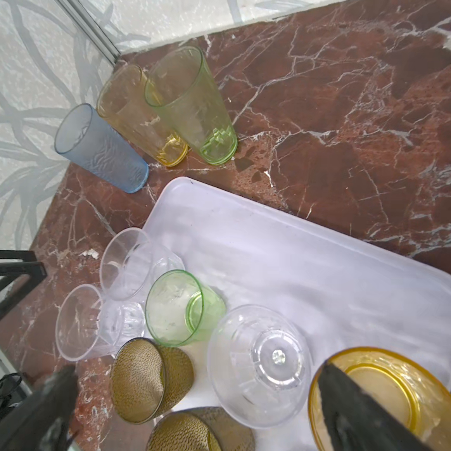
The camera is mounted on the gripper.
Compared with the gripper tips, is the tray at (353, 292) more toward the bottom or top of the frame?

Top.

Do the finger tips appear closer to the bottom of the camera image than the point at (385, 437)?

No.

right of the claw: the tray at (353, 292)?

yes

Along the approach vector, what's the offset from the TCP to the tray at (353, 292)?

Roughly 14.9 centimetres.

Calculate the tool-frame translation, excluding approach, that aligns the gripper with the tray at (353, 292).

15.9 centimetres right; 8.6 centimetres down.

